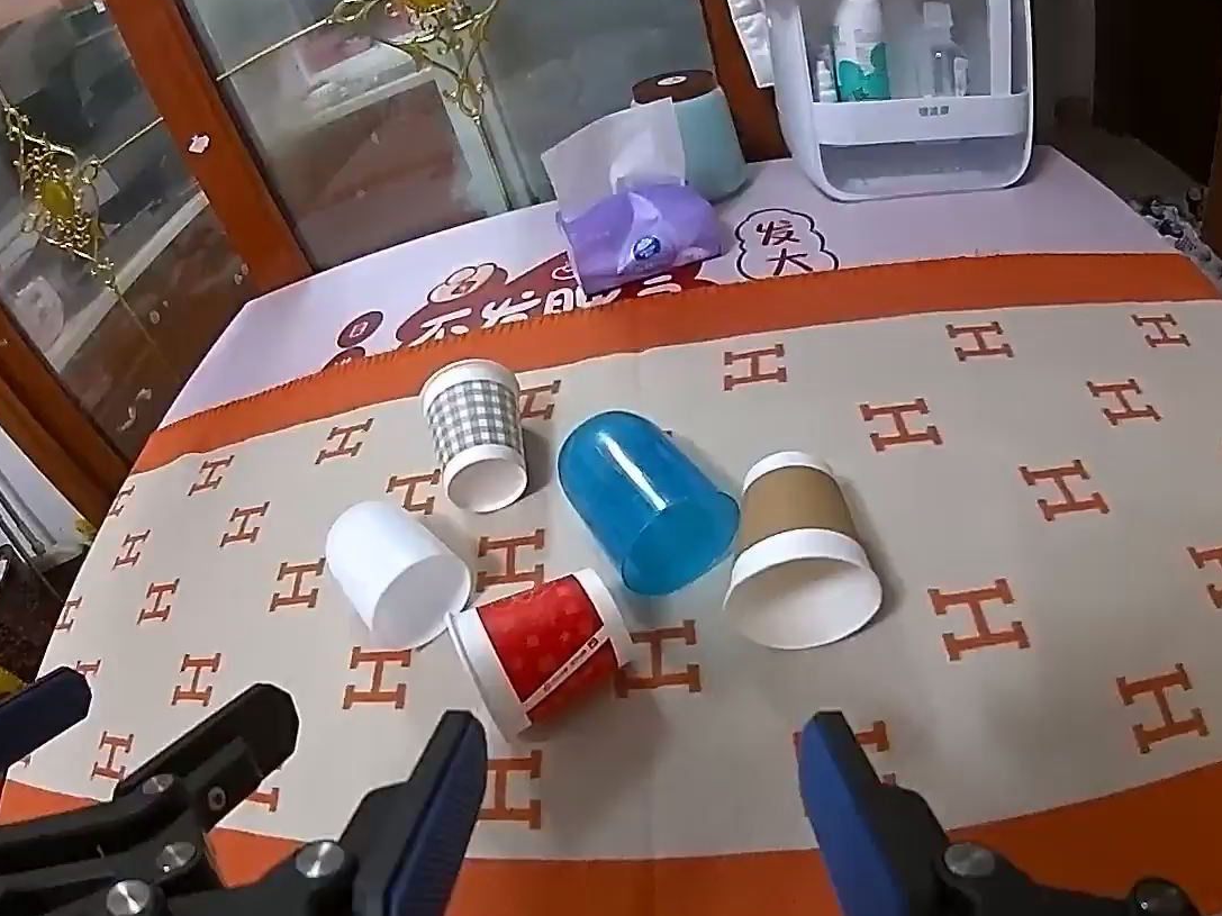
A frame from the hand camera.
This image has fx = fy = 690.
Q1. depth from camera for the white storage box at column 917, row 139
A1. Roughly 53.4 centimetres.

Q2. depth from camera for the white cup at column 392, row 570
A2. Roughly 36.2 centimetres.

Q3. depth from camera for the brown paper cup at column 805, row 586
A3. Roughly 36.1 centimetres.

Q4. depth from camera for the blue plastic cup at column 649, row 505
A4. Roughly 34.4 centimetres.

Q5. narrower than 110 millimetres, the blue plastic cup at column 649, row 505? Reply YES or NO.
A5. YES.

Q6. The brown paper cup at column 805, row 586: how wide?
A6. Roughly 6.5 centimetres.

